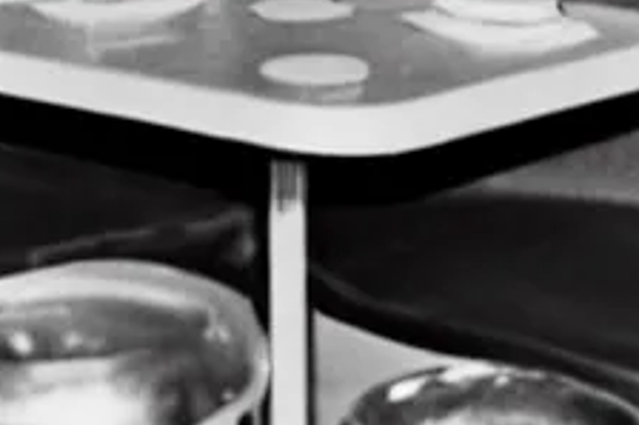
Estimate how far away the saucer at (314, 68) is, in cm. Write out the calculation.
Opposite edges: (259, 70), (369, 70)
Real size ≈ 13.5 cm
Size in the image = 369 - 259 = 110 px
Focal length ≈ 2450 px
Depth = focal length × real size / size in the image = 2450 × 13.5 / 110 = 300.7 cm
